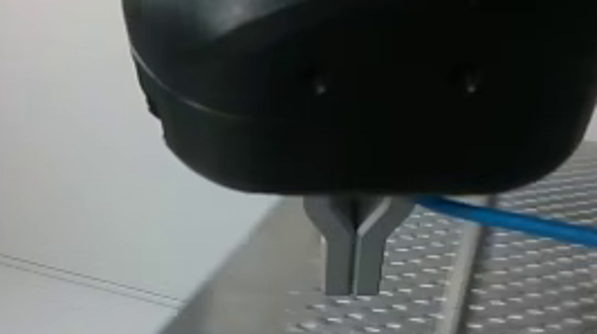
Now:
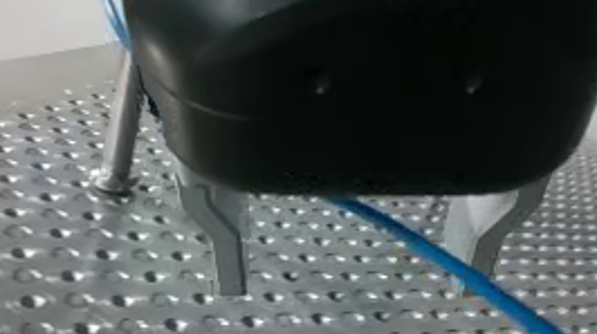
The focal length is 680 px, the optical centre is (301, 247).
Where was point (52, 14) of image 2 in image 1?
[117, 105]
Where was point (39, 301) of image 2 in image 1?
out of view
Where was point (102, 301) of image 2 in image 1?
out of view
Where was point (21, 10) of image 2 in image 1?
[85, 106]
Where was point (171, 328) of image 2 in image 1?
out of view
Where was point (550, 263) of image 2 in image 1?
out of view
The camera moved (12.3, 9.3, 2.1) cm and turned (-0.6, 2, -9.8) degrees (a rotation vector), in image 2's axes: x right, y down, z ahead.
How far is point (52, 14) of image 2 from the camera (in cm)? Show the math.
Same point in image 1: (117, 105)
Lens distortion: small
Without the rotation = (117, 105) rotated by (0.6, -2, 9.8) degrees = (119, 65)
Parallax in x = 119 - 52 = 67 px
Pixels from centre = 119 - 301 = -182 px
Depth = (focal length * move right - pixels from centre * move ahead) / parallax = (680 * 12.3 - (-182) * 2.1) / 67 = (8364 - (-382.2)) / 67 = 8746.2 / 67 = 130.5 cm
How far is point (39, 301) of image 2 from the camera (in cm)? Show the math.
Same point in image 1: out of view, so can't triangulate
Depth ≈ 21.6 cm
